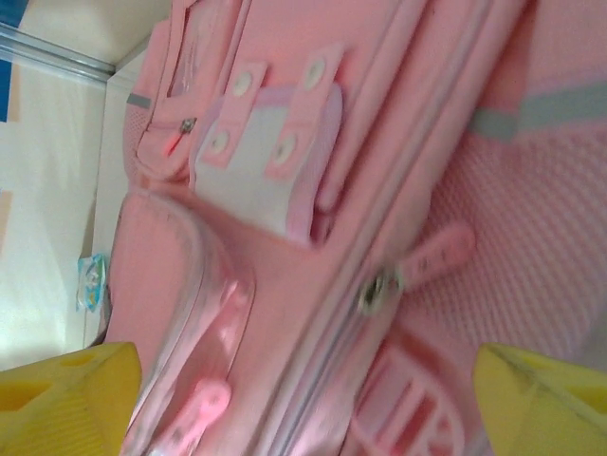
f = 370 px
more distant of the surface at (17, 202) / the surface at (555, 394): The surface at (17, 202).
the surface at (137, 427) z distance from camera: 16.2 cm.
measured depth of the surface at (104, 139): 64.4 cm.
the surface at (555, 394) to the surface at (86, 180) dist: 77.0 cm.
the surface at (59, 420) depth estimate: 6.6 cm.
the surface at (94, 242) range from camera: 63.3 cm.
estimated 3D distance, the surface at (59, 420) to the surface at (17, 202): 70.1 cm.
